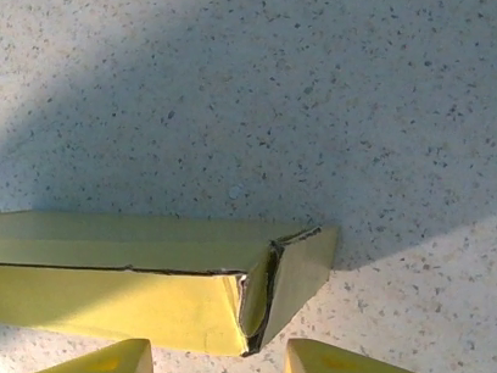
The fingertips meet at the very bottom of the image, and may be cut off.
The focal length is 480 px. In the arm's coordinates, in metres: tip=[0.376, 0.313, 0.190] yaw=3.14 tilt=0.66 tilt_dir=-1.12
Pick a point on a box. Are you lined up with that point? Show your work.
Box: pixel (202, 285)
Spot straight below the gripper: (267, 328)
Gap right in the image ≈ -0.015 m
Gap up in the image ≈ 0.013 m
Image right, in the arm's axes = (cos(yaw), sin(yaw)) = (cos(3.14), sin(3.14)) = (-1.000, 0.002)
Image up, in the arm's axes = (-sin(yaw), cos(yaw)) = (-0.002, -1.000)
Move = gap right · image right + gap up · image up = -0.015 · (-1.000, 0.002) + 0.013 · (-0.002, -1.000) = (0.015, -0.013) m
Goal = tip + move = (0.376, 0.313) + (0.015, -0.013) = (0.391, 0.300) m
Length of the move = √(0.015² + (-0.013)²) = 0.01985 m
Lined up (within 0.02 m)? 0.01985 < 0.02, so yes
